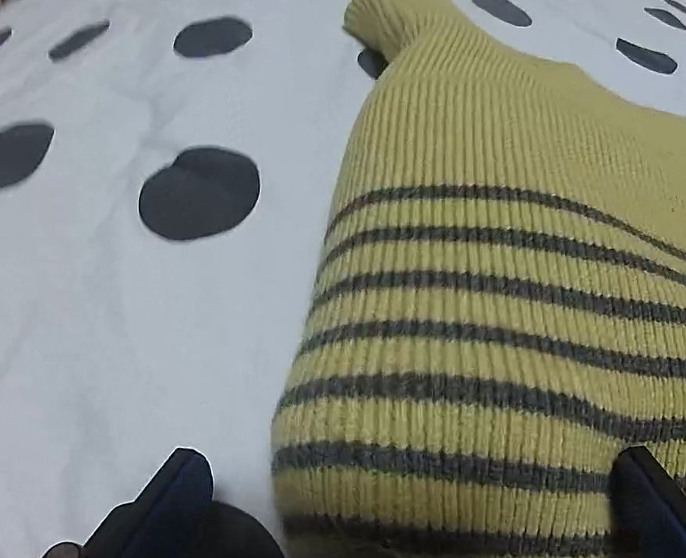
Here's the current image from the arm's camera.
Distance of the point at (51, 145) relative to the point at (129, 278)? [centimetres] 13.1
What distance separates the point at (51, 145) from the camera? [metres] 0.245
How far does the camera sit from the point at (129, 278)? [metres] 0.189
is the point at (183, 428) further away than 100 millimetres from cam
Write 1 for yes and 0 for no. 1
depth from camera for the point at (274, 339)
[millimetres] 174
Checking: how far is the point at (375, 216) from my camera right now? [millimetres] 136
